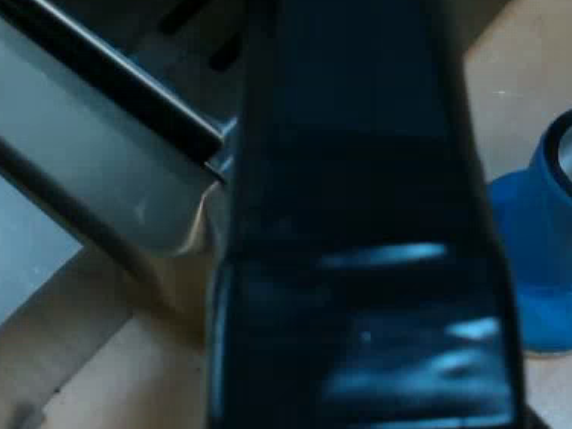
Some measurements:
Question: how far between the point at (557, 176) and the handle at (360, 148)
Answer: 11.1 centimeters

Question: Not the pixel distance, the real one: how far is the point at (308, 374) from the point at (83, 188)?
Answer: It comes to 14.8 centimeters.

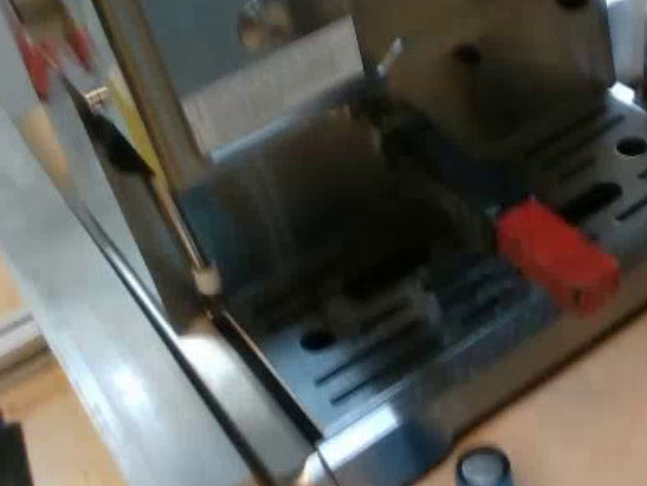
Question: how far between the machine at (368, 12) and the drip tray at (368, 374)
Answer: 20.5 centimeters

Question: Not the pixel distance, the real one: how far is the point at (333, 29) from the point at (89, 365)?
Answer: It comes to 27.5 centimeters.

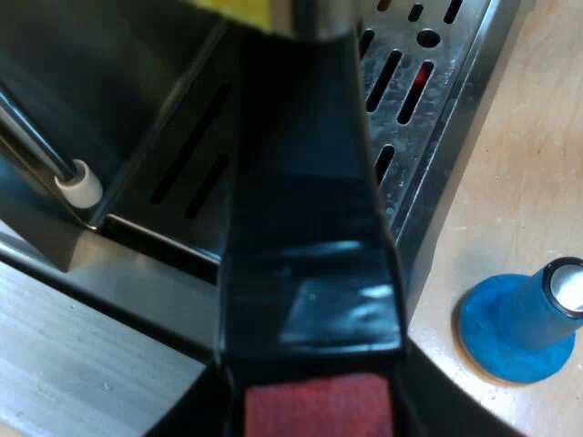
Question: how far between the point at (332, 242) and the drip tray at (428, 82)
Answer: 19.5 centimeters

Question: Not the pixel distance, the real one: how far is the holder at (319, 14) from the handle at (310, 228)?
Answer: It comes to 4.4 centimeters.

